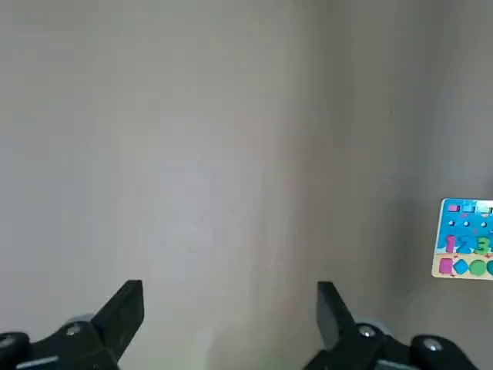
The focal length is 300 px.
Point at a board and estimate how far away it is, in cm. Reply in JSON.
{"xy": [463, 256], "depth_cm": 65.0}
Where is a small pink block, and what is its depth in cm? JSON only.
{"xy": [445, 262], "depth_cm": 65.3}
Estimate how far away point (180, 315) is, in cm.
68.4
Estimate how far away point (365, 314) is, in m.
0.68
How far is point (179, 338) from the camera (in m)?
0.69
